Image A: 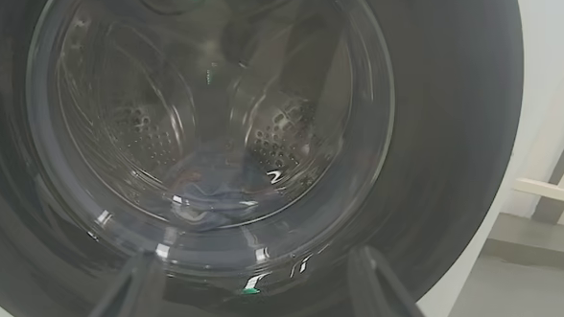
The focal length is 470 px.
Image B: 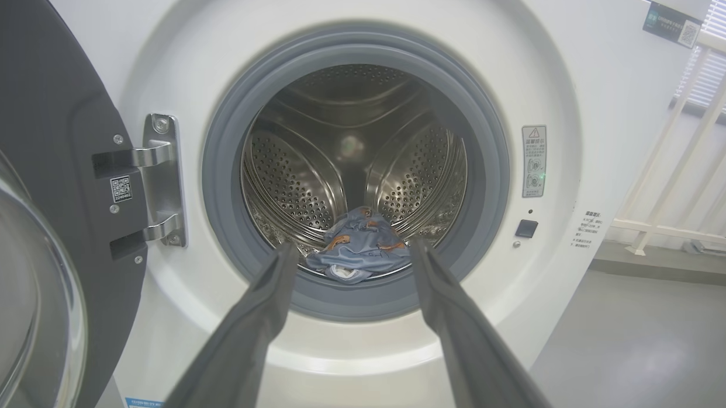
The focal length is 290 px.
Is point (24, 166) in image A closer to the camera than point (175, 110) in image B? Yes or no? No.
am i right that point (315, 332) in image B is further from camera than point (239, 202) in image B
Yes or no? Yes.
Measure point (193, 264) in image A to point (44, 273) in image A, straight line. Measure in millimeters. About 127 millimeters.
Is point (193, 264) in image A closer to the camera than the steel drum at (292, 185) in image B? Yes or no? Yes.
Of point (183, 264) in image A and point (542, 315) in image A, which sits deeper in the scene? Point (542, 315) in image A.
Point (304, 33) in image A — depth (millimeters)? About 387 millimeters.
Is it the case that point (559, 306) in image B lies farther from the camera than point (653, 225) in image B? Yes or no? No.
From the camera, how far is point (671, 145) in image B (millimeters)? About 1099 millimeters.
